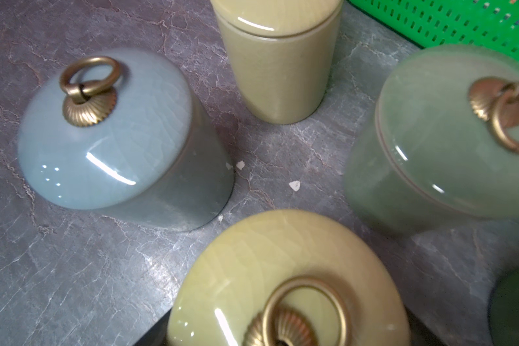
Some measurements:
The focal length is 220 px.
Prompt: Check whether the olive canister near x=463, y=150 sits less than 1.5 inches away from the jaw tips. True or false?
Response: false

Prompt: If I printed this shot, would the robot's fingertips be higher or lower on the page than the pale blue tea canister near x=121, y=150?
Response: lower

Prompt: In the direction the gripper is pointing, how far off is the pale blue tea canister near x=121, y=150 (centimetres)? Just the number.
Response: 2.4

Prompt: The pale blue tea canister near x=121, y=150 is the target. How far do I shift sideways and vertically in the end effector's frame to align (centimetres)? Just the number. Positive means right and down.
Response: (-6.8, -6.0)

